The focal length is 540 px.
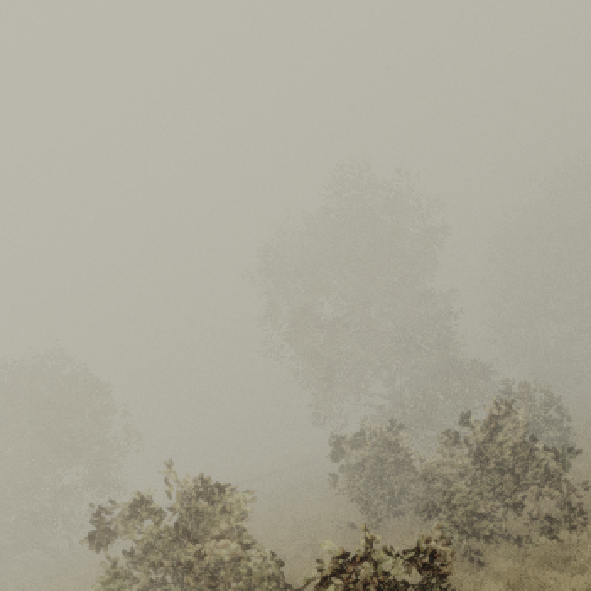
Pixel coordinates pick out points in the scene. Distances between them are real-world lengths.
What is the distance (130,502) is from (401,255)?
26694 mm

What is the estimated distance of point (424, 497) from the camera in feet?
50.5

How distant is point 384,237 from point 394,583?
2689 cm

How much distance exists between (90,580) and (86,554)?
308 inches

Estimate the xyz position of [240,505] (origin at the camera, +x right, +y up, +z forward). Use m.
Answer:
(-0.99, -3.79, 9.14)

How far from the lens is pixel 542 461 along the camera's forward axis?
1130cm

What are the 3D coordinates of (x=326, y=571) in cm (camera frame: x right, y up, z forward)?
(37, -334, 612)

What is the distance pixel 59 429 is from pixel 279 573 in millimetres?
22160

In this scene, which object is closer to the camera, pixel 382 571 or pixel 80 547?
pixel 382 571

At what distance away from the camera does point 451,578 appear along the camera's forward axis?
10315 mm

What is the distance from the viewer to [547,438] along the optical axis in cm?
1995

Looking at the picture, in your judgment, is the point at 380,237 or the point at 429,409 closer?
the point at 429,409

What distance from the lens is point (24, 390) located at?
30.8m

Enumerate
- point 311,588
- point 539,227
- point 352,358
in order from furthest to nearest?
point 539,227 > point 352,358 > point 311,588

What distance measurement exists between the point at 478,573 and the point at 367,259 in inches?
878

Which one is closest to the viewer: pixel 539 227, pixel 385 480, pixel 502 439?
pixel 502 439

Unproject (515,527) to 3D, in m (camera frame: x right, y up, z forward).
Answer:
(5.18, -5.57, 12.58)

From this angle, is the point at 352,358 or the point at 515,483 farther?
the point at 352,358
